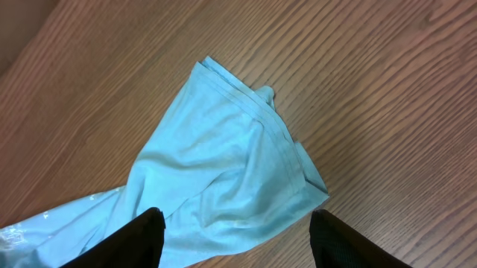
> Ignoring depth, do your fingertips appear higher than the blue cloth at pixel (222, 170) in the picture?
No
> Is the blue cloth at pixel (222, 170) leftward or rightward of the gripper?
Left
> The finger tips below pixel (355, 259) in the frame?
No
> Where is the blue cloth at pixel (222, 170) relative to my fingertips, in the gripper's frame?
Left 1.9 cm / down 9.7 cm / forward 18.3 cm
